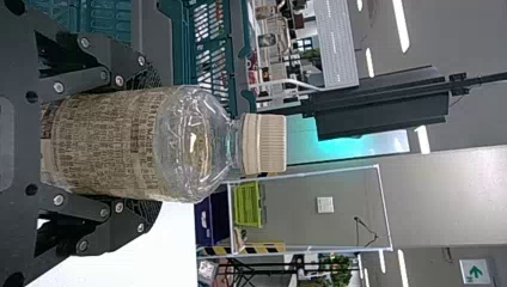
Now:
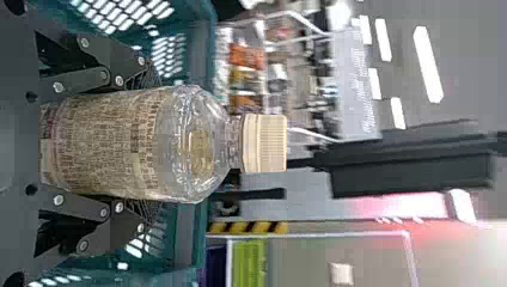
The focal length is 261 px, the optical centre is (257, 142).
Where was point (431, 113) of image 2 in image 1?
[398, 60]
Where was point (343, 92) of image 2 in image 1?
[326, 45]
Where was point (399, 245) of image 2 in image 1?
[371, 177]
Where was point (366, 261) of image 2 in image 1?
[345, 192]
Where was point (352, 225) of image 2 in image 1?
[333, 164]
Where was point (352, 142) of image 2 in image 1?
[333, 90]
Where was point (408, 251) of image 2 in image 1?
[379, 180]
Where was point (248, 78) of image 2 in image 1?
hidden
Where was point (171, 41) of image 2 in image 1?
[211, 7]
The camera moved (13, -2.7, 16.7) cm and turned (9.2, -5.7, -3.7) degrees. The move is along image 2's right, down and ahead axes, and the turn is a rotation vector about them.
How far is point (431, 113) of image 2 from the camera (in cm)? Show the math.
In image 1: (398, 60)
Lens distortion: small
Without the rotation = (398, 60) rotated by (-9.2, 5.7, 3.7) degrees = (432, 111)
Shift in y = 111 − 113 = -2 px, too small to triangulate
Estimated depth ≈ 374.1 cm
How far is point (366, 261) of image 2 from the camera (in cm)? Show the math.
In image 1: (345, 192)
Lens distortion: small
Without the rotation = (345, 192) rotated by (-9.2, 5.7, 3.7) degrees = (375, 247)
Shift in y = 247 − 261 = -14 px
Pixels from centre = 247 − 142 = 105 px
Depth = (focal length × move down − pixels from centre × move ahead) ÷ shift = (261 × (-2.7) − 105 × 16.7) ÷ (-14) = (-704.7 − 1753.5) ÷ (-14) = -2458.2 ÷ (-14) = 175.6 cm
